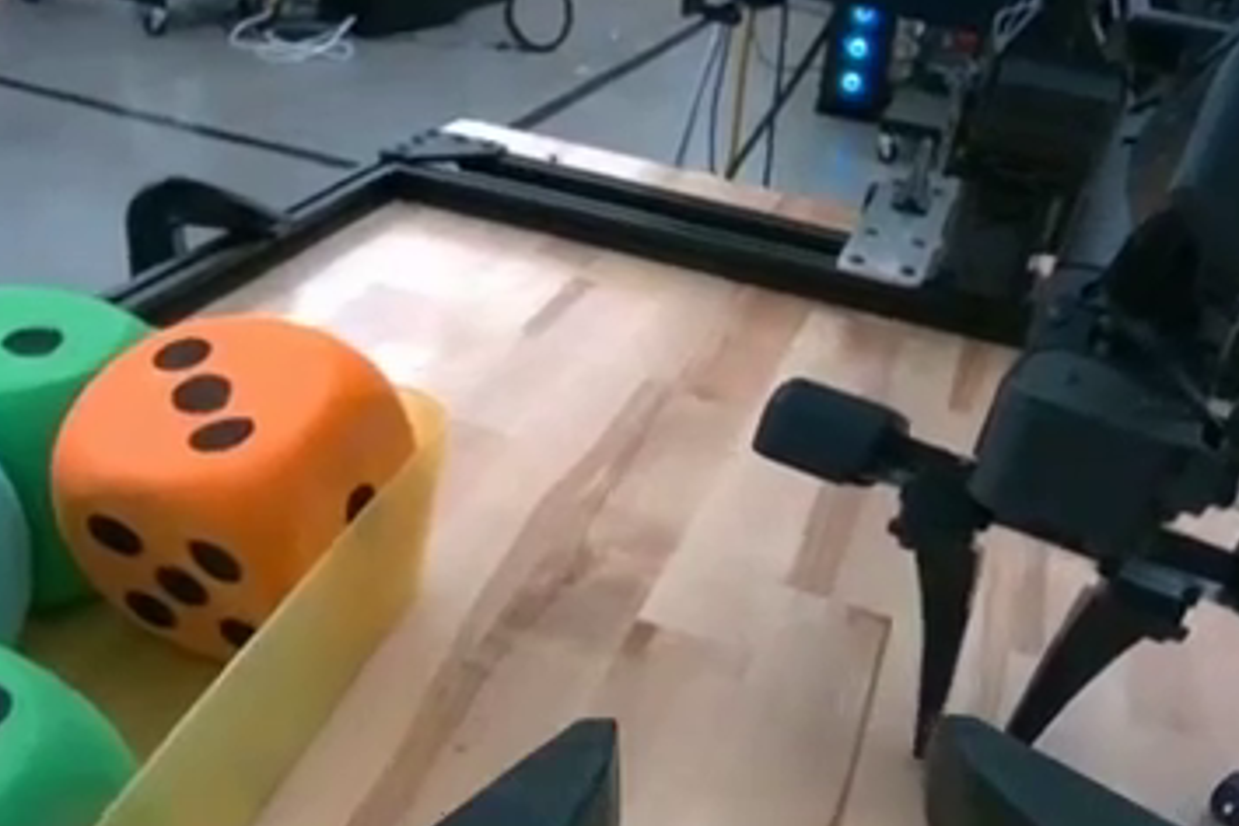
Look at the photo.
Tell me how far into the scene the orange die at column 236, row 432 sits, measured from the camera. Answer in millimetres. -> It's about 314 millimetres away.
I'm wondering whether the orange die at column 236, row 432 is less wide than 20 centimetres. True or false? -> true
